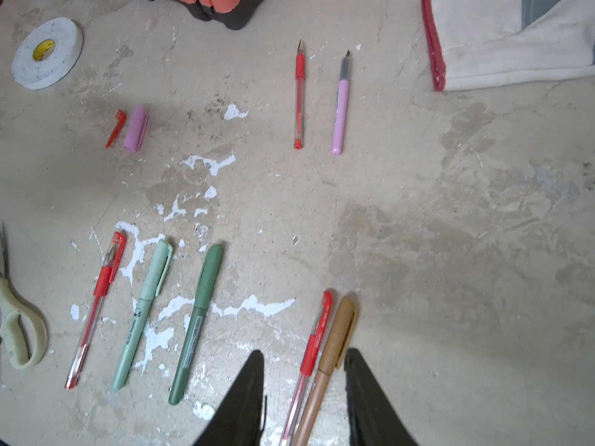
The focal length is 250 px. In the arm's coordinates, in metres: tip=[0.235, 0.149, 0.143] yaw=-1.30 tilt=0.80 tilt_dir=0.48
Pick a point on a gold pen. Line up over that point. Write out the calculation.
Gold pen: pixel (333, 344)
Going straight down, the gripper lands at: (330, 333)
Gap right in the image ≈ 0.002 m
Gap up in the image ≈ -0.008 m
Image right, in the arm's axes = (cos(yaw), sin(yaw)) = (cos(-1.30), sin(-1.30)) = (0.267, -0.964)
Image up, in the arm's axes = (-sin(yaw), cos(yaw)) = (0.964, 0.267)
Move = gap right × image right + gap up × image up = 0.002 × (0.267, -0.964) + (-0.008) × (0.964, 0.267) = (-0.007, -0.004) m
New position = tip + move = (0.235, 0.149) + (-0.007, -0.004) = (0.228, 0.145) m
Length of the move = √((-0.007)² + (-0.004)²) = 0.008 m
Lined up to begin with (within 0.02 m)? 0.008 < 0.02, so yes
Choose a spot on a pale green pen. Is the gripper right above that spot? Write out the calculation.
Pale green pen: pixel (142, 312)
Going straight down, the gripper lands at: (330, 333)
Gap right in the image ≈ -0.183 m
Gap up in the image ≈ 0.016 m
Image right, in the arm's axes = (cos(yaw), sin(yaw)) = (cos(-1.30), sin(-1.30)) = (0.267, -0.964)
Image up, in the arm's axes = (-sin(yaw), cos(yaw)) = (0.964, 0.267)
Move = gap right × image right + gap up × image up = -0.183 × (0.267, -0.964) + 0.016 × (0.964, 0.267) = (-0.033, 0.181) m
New position = tip + move = (0.235, 0.149) + (-0.033, 0.181) = (0.202, 0.330) m
Length of the move = √((-0.033)² + 0.181²) = 0.184 m
Lined up (within 0.02 m)? 0.184 ≥ 0.02, so no
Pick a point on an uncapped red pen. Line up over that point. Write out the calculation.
Uncapped red pen: pixel (298, 97)
Going straight down, the gripper lands at: (330, 333)
Gap right in the image ≈ -0.024 m
Gap up in the image ≈ 0.230 m
Image right, in the arm's axes = (cos(yaw), sin(yaw)) = (cos(-1.30), sin(-1.30)) = (0.267, -0.964)
Image up, in the arm's axes = (-sin(yaw), cos(yaw)) = (0.964, 0.267)
Move = gap right × image right + gap up × image up = -0.024 × (0.267, -0.964) + 0.230 × (0.964, 0.267) = (0.215, 0.085) m
New position = tip + move = (0.235, 0.149) + (0.215, 0.085) = (0.450, 0.234) m
Length of the move = √(0.215² + 0.085²) = 0.231 m
Lined up to begin with (within 0.02 m)? 0.231 ≥ 0.02, so no
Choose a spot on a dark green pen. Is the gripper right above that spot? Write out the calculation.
Dark green pen: pixel (196, 320)
Going straight down, the gripper lands at: (330, 333)
Gap right in the image ≈ -0.123 m
Gap up in the image ≈ 0.009 m
Image right, in the arm's axes = (cos(yaw), sin(yaw)) = (cos(-1.30), sin(-1.30)) = (0.267, -0.964)
Image up, in the arm's axes = (-sin(yaw), cos(yaw)) = (0.964, 0.267)
Move = gap right × image right + gap up × image up = -0.123 × (0.267, -0.964) + 0.009 × (0.964, 0.267) = (-0.024, 0.121) m
New position = tip + move = (0.235, 0.149) + (-0.024, 0.121) = (0.211, 0.270) m
Length of the move = √((-0.024)² + 0.121²) = 0.123 m
Lined up (within 0.02 m)? 0.123 ≥ 0.02, so no
